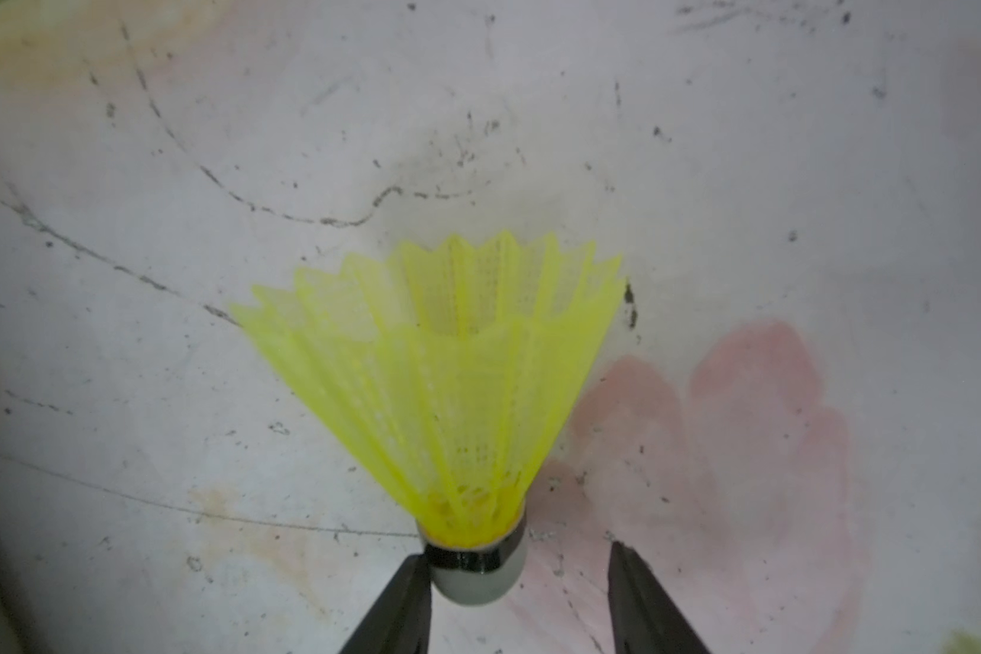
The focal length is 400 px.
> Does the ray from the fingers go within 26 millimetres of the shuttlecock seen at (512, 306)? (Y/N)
N
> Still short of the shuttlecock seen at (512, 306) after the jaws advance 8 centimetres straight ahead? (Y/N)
N
